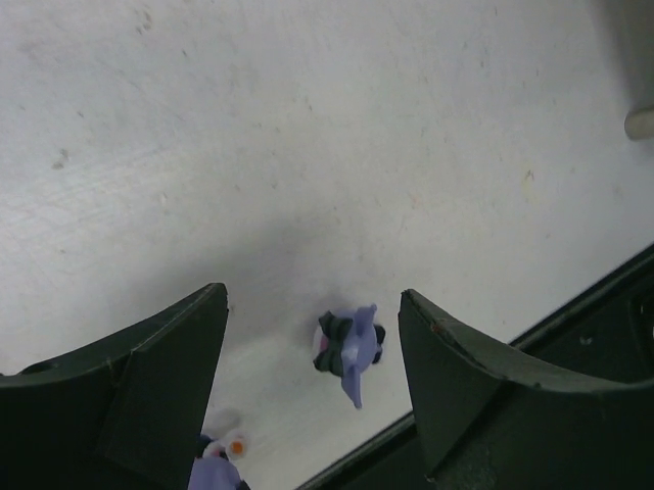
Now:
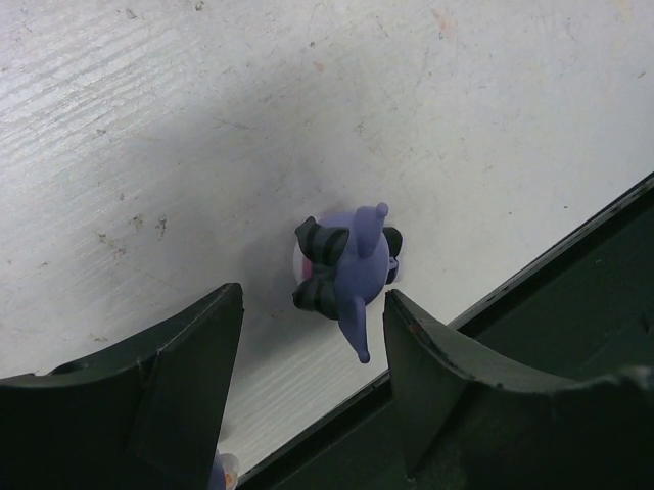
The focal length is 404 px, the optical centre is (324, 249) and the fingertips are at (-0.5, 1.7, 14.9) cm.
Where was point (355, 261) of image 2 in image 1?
[355, 339]
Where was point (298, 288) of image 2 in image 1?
[317, 356]
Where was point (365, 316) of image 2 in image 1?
[359, 379]
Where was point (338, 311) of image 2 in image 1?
[343, 372]
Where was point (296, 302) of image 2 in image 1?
[316, 366]
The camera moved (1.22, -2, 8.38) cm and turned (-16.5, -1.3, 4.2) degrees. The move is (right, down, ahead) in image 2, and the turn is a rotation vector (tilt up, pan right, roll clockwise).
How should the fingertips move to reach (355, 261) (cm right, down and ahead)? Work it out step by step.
Match in image 1: (355, 339)
Lens distortion: small
Corrected for the turn = (355, 339) rotated by (16.5, 1.3, -4.2) degrees = (366, 219)
Parallax in y = 219 - 261 = -42 px
Pixels from centre = 219 - 249 = -30 px
Depth = (focal length * move down - pixels from centre * move ahead) / parallax = (404 * (-2) - (-30) * 8.38) / (-42) = (-808 - (-251.4)) / (-42) = -556.6 / (-42) = 13.3 cm
Right of the camera = (x - centre x) * depth / focal length = (355 - 324) * 13.3 / 404 = 1.0 cm
Down from the camera = (y - centre y) * depth / focal length = (261 - 249) * 13.3 / 404 = 0.4 cm
From the fingertips = (right, down, depth) - fingertips = (1.0, 0.4, 13.3) - (-0.5, 1.7, 14.9) = (1.5, -1.3, -1.6) cm
Would the fingertips close on that exact spot? no
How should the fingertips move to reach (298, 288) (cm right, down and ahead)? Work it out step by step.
Match in image 1: (317, 356)
Lens distortion: small
Corrected for the turn = (317, 356) rotated by (16.5, 1.3, -4.2) degrees = (330, 237)
Parallax in y = 237 - 288 = -51 px
Pixels from centre = 237 - 249 = -12 px
Depth = (focal length * move down - pixels from centre * move ahead) / parallax = (404 * (-2) - (-12) * 8.38) / (-51) = (-808 - (-100.56)) / (-51) = -707.44 / (-51) = 13.9 cm
Right of the camera = (x - centre x) * depth / focal length = (298 - 324) * 13.9 / 404 = -0.9 cm
Down from the camera = (y - centre y) * depth / focal length = (288 - 249) * 13.9 / 404 = 1.3 cm
From the fingertips = (right, down, depth) - fingertips = (-0.9, 1.3, 13.9) - (-0.5, 1.7, 14.9) = (-0.4, -0.4, -1.0) cm
Would the fingertips close on that exact spot? maybe
